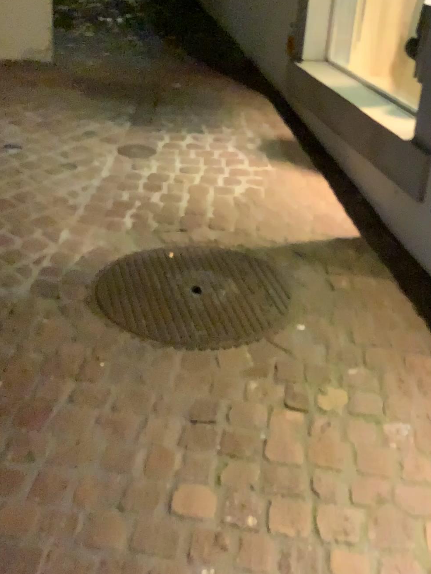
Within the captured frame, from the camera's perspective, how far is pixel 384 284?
2.51m

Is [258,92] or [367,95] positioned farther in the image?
[258,92]

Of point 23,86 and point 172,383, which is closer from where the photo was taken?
point 172,383

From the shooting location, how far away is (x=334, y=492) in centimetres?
164

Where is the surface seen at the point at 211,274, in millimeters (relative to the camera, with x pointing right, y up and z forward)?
(-12, 44, 2544)

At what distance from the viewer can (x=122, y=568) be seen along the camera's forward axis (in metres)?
1.43

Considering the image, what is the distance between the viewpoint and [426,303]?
2406 millimetres

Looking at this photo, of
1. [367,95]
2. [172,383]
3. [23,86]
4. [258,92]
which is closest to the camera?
[172,383]

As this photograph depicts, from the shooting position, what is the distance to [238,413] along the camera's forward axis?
6.15 ft

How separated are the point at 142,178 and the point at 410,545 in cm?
216

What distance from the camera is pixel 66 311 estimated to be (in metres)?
2.29

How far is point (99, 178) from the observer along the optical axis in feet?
10.5

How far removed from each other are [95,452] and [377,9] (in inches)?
128

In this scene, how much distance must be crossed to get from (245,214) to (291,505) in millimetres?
1596

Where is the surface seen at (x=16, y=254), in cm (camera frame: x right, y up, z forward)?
(-71, 11, 257)

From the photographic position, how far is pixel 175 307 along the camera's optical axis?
234 cm

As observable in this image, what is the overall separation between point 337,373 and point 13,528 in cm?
99

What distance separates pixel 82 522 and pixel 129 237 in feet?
4.63

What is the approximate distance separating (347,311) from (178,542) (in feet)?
3.62

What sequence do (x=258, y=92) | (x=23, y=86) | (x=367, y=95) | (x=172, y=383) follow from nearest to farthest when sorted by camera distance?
1. (x=172, y=383)
2. (x=367, y=95)
3. (x=23, y=86)
4. (x=258, y=92)

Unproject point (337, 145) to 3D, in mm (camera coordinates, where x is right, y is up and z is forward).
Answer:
(580, 670, 3396)

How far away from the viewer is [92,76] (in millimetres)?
4595
